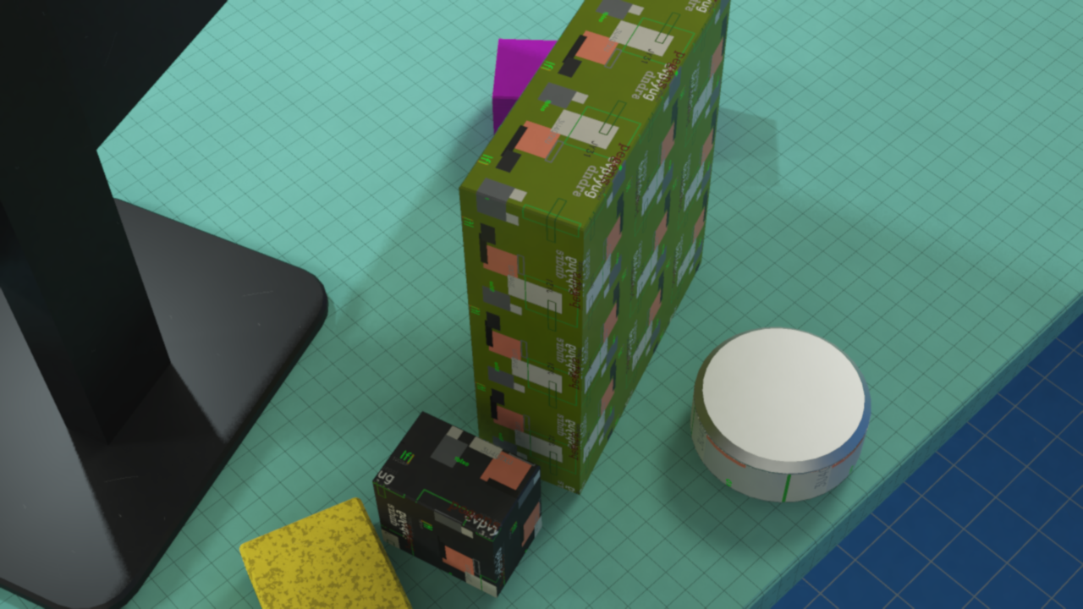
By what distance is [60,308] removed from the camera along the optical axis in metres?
0.676

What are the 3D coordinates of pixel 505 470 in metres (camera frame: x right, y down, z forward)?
(-0.016, 0.074, 0.690)

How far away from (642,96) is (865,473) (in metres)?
0.237

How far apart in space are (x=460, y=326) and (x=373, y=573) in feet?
0.537

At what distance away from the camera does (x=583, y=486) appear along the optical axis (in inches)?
29.41

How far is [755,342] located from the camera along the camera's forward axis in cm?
75.8

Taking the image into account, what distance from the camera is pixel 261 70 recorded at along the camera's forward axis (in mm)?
928

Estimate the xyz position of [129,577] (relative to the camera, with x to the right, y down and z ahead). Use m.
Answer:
(-0.190, 0.126, 0.712)

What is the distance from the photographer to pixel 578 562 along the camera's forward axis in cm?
72.5

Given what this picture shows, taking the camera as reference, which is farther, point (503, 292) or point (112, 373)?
point (112, 373)

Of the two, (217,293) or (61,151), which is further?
(217,293)

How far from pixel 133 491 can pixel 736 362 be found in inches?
11.70

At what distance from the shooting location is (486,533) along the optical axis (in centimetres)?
67.1

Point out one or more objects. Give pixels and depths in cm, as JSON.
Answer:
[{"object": "can", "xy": [779, 414], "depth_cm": 73.2}]

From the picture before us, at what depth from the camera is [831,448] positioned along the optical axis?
2.363 ft

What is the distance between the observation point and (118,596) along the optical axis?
70.6cm

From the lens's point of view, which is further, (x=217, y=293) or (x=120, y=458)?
(x=217, y=293)

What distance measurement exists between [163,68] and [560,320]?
0.242 meters
